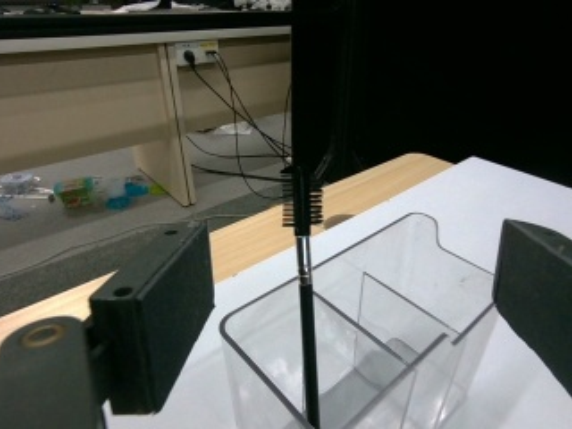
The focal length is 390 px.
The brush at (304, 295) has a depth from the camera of 0.16 metres.
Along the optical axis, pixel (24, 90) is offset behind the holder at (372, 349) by 1.07 metres.
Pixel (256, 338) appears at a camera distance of 0.16 metres.
